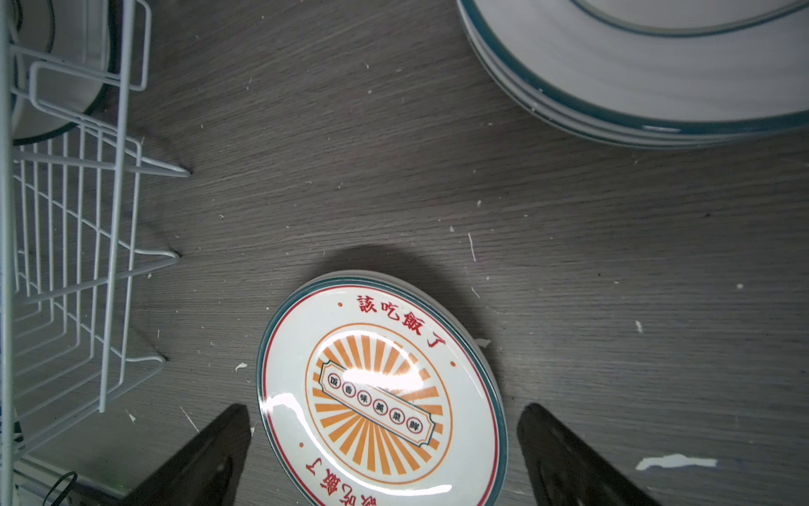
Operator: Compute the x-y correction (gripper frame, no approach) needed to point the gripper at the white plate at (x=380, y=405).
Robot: Move the gripper 0.7 centimeters left and 8.1 centimeters down.
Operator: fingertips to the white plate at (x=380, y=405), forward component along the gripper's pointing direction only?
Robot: 6.6 centimeters along the approach axis.
